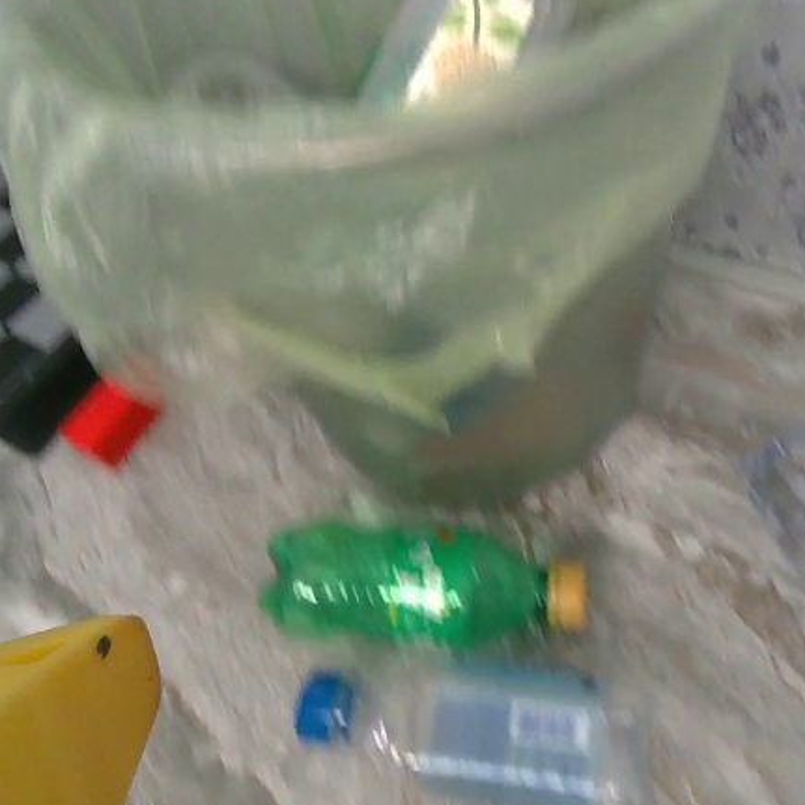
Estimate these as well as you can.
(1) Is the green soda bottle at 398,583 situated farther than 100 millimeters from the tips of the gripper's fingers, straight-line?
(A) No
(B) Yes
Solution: (B) Yes
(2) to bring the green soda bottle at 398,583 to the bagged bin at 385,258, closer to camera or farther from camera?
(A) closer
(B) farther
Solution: (A) closer
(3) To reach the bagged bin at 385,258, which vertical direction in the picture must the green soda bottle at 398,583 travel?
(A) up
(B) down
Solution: (A) up
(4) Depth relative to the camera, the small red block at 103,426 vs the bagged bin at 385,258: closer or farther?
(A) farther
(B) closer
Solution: (A) farther
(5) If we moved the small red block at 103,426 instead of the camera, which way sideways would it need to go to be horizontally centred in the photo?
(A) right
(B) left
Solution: (A) right
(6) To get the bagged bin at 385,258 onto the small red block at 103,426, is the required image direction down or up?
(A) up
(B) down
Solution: (B) down
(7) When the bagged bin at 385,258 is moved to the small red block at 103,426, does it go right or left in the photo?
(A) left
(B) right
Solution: (A) left
